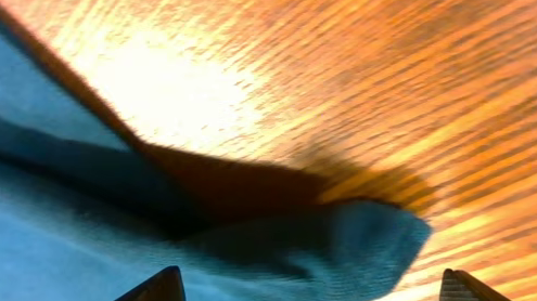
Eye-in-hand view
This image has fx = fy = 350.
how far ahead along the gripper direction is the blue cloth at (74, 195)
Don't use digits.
five centimetres
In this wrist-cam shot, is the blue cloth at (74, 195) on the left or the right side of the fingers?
left
